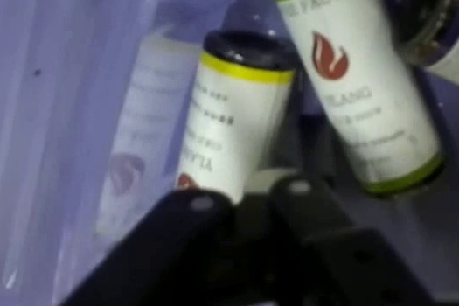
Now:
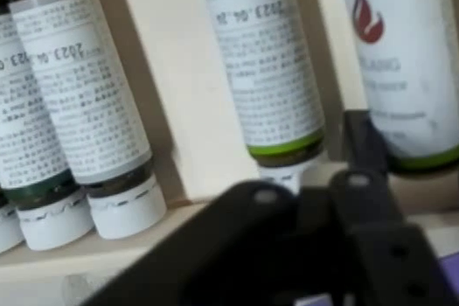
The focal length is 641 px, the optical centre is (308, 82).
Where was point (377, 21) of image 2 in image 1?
moved
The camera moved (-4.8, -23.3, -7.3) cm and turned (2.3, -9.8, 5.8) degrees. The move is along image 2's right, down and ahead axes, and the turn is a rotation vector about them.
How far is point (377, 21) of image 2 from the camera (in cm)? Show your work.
Same point in image 1: it moved, so can't triangulate
Estimated depth ≈ 14.6 cm
